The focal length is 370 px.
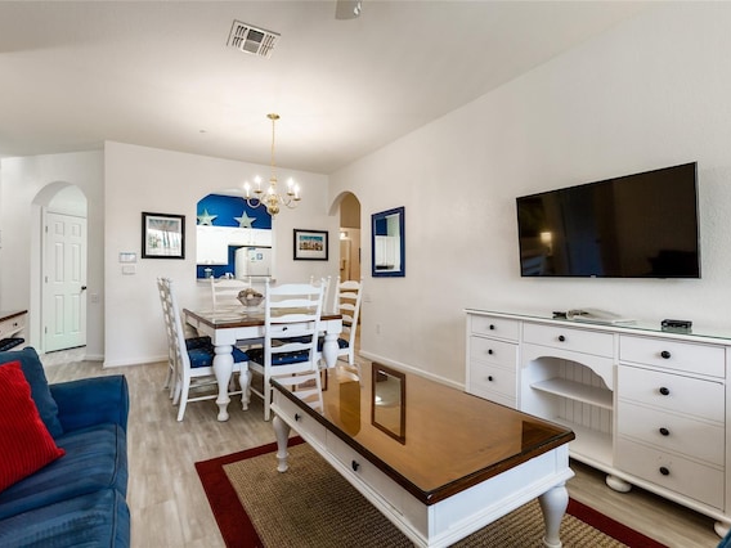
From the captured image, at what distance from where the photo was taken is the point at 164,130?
13.6ft

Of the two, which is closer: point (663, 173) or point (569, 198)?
point (663, 173)

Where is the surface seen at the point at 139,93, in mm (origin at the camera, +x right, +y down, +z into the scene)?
(-2001, -1600, 3286)

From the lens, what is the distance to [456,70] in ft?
9.67

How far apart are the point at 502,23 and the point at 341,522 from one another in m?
3.01

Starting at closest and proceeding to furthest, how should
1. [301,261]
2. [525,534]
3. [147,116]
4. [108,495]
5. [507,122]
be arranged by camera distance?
1. [108,495]
2. [525,534]
3. [507,122]
4. [147,116]
5. [301,261]

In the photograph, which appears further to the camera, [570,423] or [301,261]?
[301,261]

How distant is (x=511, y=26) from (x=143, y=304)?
4.80 metres

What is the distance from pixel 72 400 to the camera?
172cm

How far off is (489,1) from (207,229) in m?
6.03

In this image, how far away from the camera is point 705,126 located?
206 cm

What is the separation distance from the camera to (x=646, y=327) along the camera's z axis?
6.45 ft

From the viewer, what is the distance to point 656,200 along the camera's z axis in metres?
2.11

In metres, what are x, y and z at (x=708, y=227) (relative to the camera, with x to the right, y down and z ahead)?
(1.88, -0.26, 2.04)

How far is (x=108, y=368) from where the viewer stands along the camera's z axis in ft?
14.6

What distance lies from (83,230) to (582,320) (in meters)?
6.86

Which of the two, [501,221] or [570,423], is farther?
[501,221]

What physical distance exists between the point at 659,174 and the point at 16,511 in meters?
3.15

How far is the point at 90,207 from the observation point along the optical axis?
16.2 feet

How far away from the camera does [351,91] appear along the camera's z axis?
3285mm

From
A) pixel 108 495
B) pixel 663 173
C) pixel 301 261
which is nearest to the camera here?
pixel 108 495

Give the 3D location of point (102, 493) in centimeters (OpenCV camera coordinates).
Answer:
(-86, 72, 121)

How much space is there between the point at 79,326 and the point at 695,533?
283 inches
